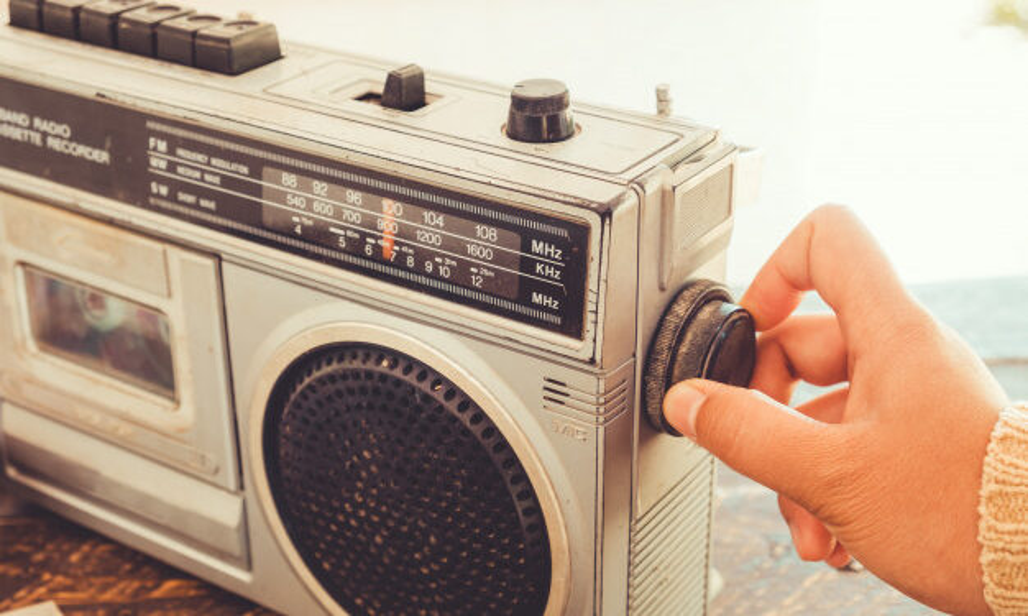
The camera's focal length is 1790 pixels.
the frequency dial near [698, 345] camera range:
46.6 cm
the push button near [237, 46] depth estimate:
51.9 cm
distance camera to point [477, 301]:
46.5 cm
camera-to-point [864, 444] distance:
44.7 cm
camera range to point [449, 227]:
46.3 cm
range to point [652, 523]:
49.9 cm
